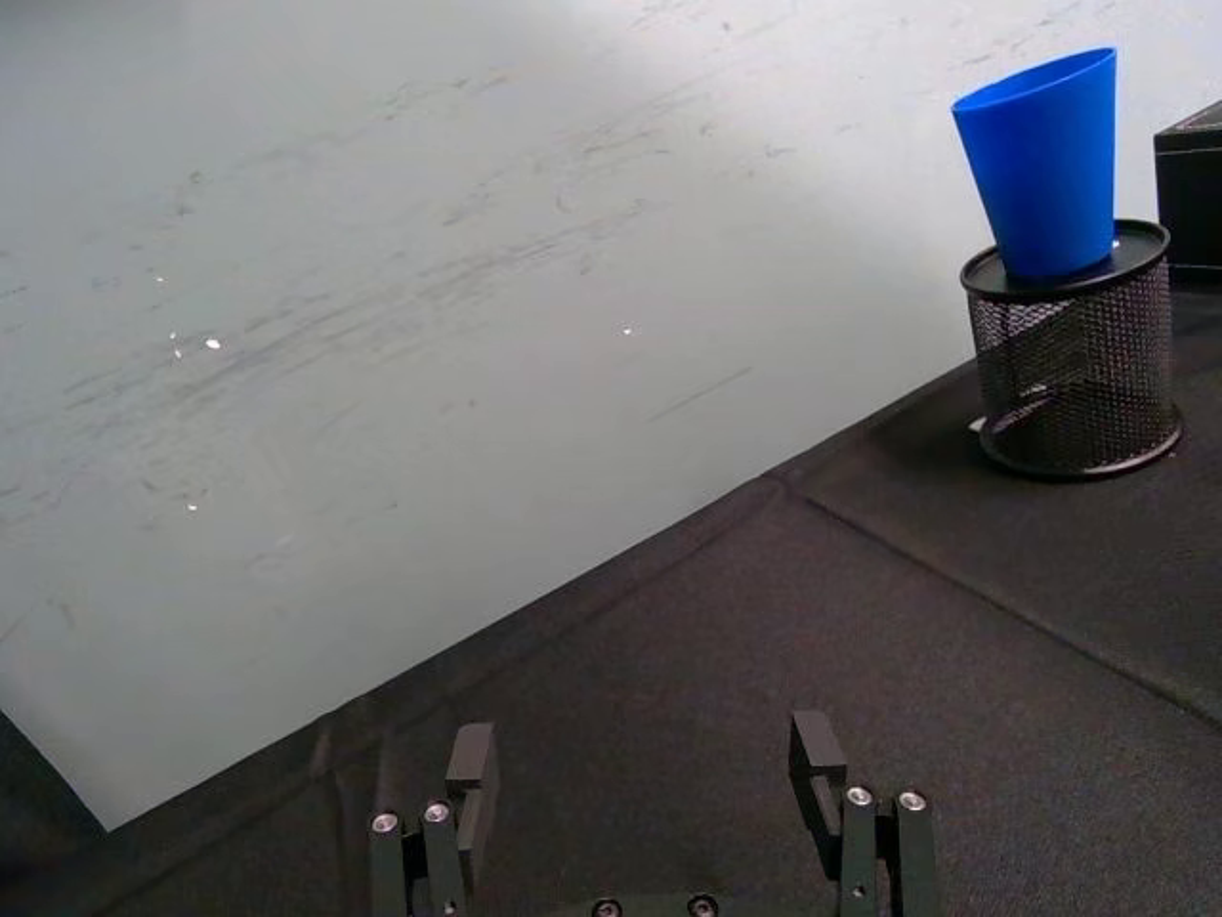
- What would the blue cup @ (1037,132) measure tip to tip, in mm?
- Taking its longest dimension, the blue cup @ (1037,132) measures about 94 mm.
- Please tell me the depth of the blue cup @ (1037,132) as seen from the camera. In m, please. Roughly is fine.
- From the lens, the blue cup @ (1037,132) is about 0.30 m away.
